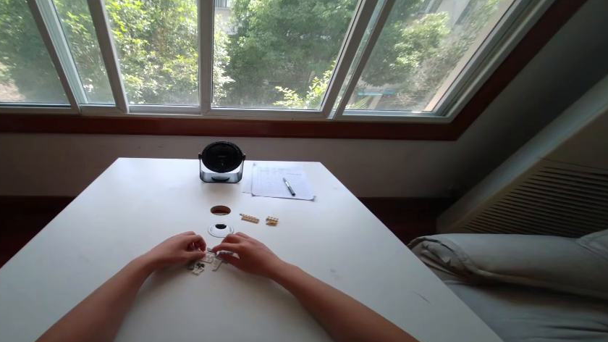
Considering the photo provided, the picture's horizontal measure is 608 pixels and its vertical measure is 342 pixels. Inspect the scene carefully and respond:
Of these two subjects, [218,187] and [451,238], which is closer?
[218,187]

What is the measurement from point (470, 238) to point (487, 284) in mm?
272

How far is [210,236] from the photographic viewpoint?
1.635ft

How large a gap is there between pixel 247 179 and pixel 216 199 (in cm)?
18.8

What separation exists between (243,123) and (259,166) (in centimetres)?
82.7

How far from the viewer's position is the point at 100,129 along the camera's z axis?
1.22 m

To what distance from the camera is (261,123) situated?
168.7 cm

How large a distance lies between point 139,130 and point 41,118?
0.59m

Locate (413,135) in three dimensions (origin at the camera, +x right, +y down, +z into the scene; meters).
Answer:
(0.690, -0.303, 2.042)

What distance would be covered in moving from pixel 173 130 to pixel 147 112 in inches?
14.19

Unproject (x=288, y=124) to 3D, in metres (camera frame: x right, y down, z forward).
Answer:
(-0.120, -0.421, 1.719)

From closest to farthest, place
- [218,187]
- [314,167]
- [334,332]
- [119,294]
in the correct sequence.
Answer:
[119,294], [334,332], [218,187], [314,167]

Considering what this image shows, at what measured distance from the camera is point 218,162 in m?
0.74

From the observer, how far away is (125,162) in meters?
0.82

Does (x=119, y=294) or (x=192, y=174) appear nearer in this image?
(x=119, y=294)

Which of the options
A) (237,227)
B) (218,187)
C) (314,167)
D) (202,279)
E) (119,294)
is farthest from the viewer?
(314,167)

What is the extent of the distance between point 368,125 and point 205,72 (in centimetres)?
112.7

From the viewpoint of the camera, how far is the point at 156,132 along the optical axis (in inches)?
60.03

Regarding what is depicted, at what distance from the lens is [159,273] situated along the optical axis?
1.169 feet

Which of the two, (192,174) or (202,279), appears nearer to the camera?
(202,279)

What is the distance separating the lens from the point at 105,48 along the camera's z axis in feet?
3.03

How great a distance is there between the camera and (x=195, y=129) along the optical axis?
160.5 cm

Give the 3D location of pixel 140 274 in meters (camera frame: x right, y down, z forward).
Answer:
(-0.263, 0.229, 0.288)
